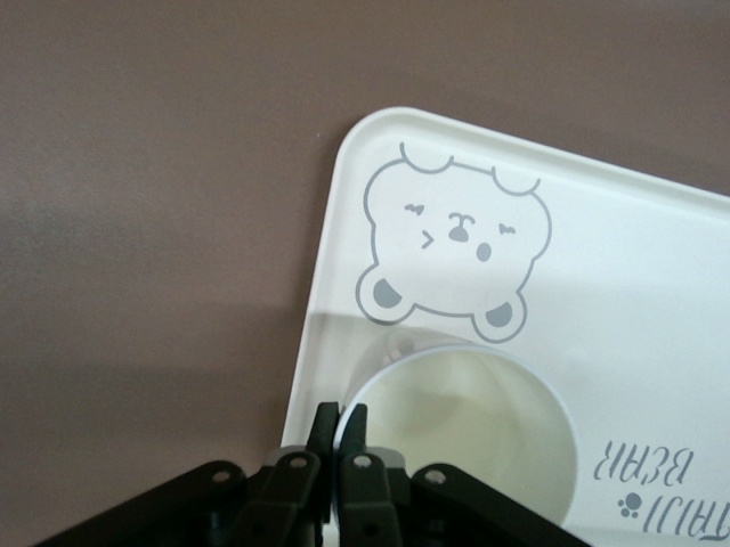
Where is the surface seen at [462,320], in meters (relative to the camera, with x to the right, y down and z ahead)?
(0.048, 0.022, 0.227)

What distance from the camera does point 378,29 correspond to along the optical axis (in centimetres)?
21.5

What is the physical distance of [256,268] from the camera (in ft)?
0.69

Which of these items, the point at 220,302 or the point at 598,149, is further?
the point at 598,149

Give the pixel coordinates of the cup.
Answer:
[468,443]

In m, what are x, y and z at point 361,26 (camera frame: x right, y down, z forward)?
(-0.004, -0.122, 0.213)

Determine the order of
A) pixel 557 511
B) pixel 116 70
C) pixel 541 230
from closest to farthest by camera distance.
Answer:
pixel 557 511 → pixel 116 70 → pixel 541 230

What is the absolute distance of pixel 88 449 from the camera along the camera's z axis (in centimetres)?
19.9

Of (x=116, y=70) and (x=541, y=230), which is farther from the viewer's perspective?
(x=541, y=230)

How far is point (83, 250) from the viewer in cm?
19.4

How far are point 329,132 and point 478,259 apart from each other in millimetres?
98

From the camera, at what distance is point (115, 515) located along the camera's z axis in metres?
0.10

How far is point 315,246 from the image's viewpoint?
0.703 feet

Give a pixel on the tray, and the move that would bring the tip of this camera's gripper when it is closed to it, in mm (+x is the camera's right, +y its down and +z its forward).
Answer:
(639, 285), offset (163, -58, 83)

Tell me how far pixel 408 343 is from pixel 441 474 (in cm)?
9.1

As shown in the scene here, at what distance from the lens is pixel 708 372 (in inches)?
10.27

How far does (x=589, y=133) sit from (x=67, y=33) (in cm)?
25.6

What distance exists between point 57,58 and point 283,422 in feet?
0.63

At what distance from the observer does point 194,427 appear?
207mm
